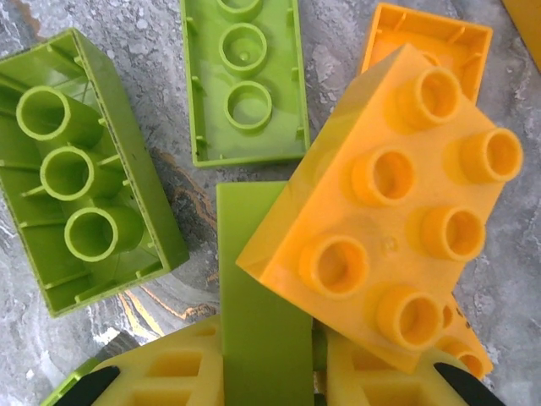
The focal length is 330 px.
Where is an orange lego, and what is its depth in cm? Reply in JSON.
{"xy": [453, 44], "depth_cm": 9.0}
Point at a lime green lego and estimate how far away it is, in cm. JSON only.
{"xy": [85, 196], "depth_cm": 8.3}
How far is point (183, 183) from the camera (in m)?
0.10
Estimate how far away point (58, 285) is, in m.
0.08
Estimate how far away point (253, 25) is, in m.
0.09
